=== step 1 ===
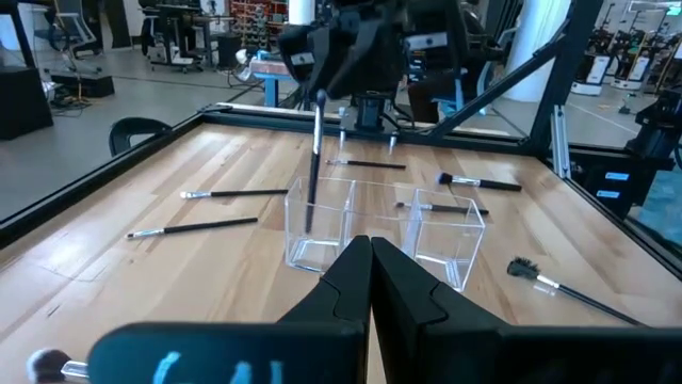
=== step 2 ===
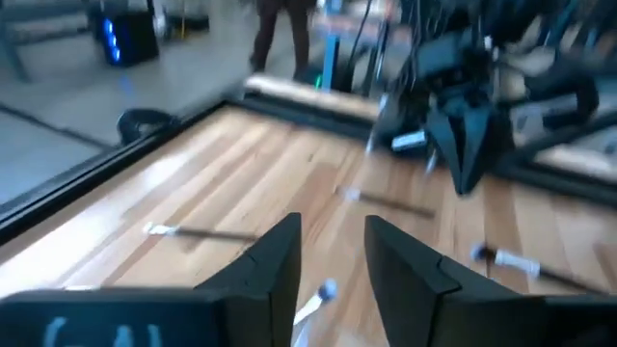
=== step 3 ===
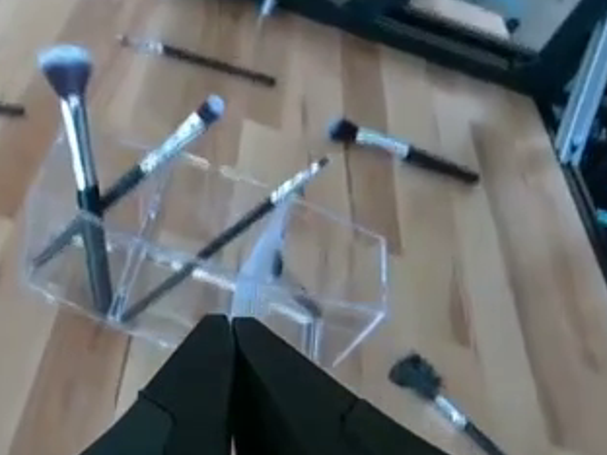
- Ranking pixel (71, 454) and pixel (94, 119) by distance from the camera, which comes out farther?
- Pixel (94, 119) is deeper.
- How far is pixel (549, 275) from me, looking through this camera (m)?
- Depth: 0.54 m.
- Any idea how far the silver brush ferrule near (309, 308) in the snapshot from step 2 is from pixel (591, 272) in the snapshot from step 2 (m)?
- It comes to 0.34 m.
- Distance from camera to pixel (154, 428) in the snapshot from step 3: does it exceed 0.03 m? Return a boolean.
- True
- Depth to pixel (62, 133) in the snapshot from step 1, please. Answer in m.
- Somewhere near 2.72 m.
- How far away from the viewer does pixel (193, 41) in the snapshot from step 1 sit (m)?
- Maybe 4.43 m.
